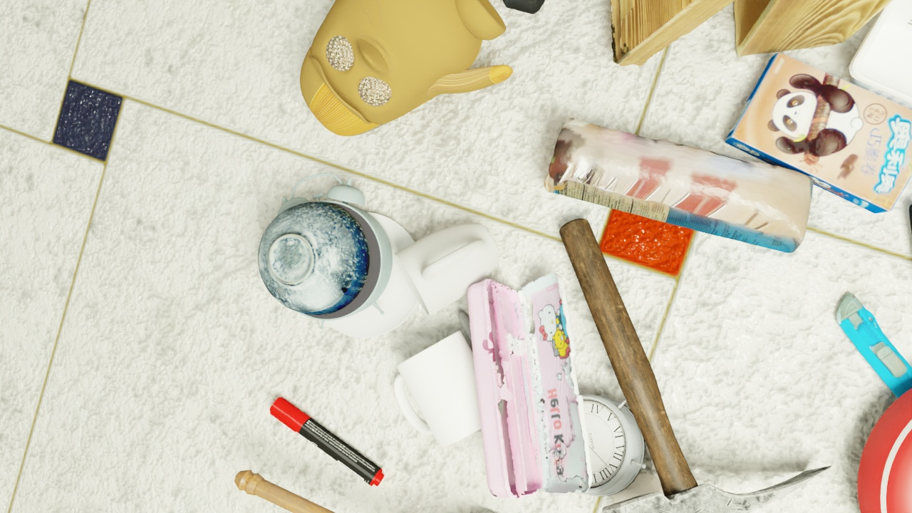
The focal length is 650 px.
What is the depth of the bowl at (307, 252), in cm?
63.3
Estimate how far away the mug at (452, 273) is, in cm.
63.5
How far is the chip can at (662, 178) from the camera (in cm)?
60.3
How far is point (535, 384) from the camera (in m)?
0.564
